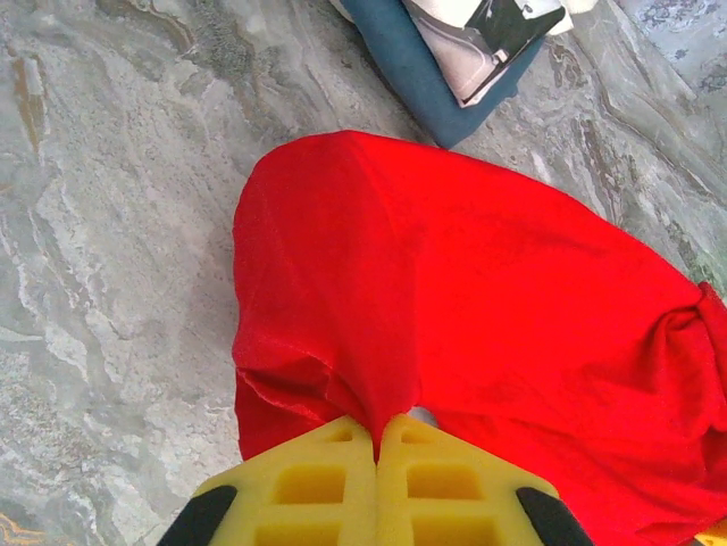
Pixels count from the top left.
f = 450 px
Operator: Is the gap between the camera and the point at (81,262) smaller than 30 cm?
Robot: Yes
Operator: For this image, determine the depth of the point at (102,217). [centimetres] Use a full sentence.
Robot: From where the picture was taken, the point at (102,217) is about 23.5 cm away.
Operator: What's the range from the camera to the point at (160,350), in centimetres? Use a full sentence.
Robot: From the lens, the point at (160,350) is about 24.0 cm away.
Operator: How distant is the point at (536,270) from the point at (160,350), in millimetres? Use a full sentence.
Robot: A straight line from the point at (160,350) to the point at (536,270) would be 235 mm long.
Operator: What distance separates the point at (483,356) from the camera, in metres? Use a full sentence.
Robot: The distance between the lens and the point at (483,356) is 0.277 m.
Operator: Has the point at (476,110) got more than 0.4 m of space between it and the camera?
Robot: No
